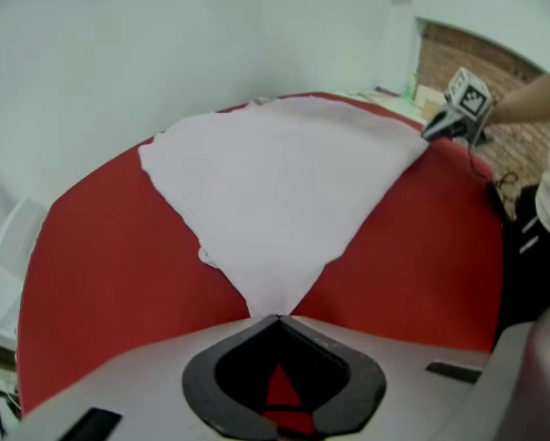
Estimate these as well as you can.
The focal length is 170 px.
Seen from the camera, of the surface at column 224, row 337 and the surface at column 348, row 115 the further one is the surface at column 348, row 115.
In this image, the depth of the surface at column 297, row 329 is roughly 0.081 metres.
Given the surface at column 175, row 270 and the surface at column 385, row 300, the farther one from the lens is the surface at column 175, row 270.
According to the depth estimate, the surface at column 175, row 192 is 0.196 metres from the camera.
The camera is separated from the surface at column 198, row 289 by 0.119 metres.
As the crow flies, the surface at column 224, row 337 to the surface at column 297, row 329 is 0.040 metres.
